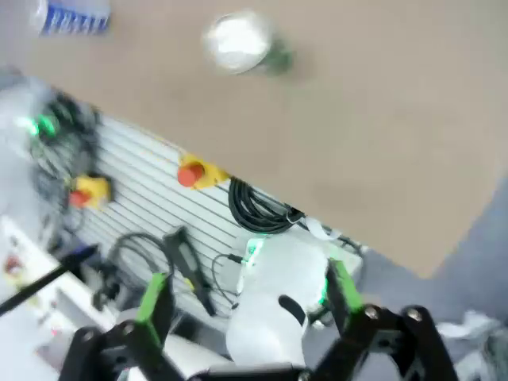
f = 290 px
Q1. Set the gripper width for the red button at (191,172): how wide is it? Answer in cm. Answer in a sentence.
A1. I'd put it at 4.7cm.

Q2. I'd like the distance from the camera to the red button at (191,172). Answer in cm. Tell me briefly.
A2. 46.7cm from the camera.

